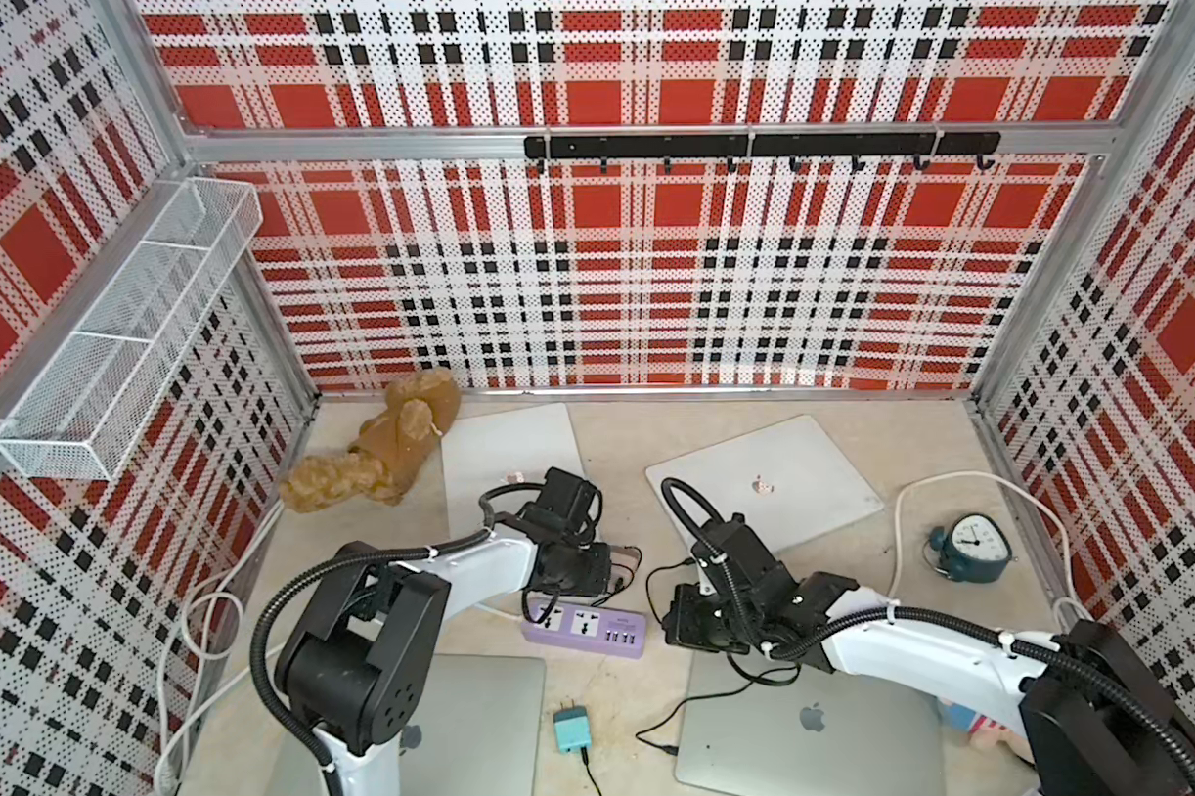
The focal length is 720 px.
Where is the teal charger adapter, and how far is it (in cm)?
(572, 729), 85.7 cm
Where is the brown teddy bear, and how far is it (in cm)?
(382, 463), 103.2 cm
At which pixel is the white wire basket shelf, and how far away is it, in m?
(78, 416), 0.695 m
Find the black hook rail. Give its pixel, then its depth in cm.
(794, 146), 90.4 cm
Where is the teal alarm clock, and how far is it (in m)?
(976, 548), 0.988 m
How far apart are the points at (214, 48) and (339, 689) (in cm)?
77.3
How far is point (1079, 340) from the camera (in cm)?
103.5
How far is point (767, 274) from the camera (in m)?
1.113
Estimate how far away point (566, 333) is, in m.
1.207
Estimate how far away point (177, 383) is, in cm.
93.4
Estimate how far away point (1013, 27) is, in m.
0.830
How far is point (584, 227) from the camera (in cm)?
104.4
